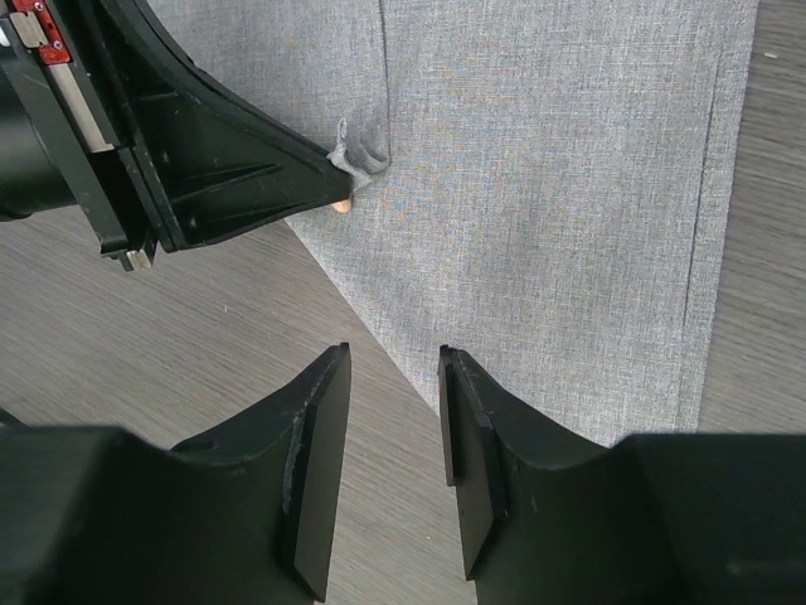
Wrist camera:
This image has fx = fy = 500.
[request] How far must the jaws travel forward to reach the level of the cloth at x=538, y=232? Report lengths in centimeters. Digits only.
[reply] 8.4
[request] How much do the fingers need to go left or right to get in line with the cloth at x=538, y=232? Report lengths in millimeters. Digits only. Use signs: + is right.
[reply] 62
